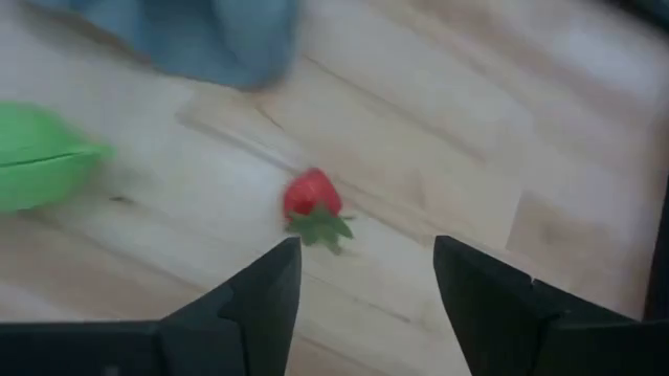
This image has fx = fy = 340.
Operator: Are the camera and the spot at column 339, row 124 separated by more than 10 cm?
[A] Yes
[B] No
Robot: A
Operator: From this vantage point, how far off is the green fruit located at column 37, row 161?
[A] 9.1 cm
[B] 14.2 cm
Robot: B
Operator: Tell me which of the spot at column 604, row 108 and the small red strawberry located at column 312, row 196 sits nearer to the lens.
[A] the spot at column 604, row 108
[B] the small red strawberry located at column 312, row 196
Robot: B
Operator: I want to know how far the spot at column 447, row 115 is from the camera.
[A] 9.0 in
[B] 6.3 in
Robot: A
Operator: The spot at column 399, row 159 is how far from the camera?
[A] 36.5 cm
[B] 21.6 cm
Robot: B
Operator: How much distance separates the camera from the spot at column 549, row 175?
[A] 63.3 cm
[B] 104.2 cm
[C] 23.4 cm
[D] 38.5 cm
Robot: C
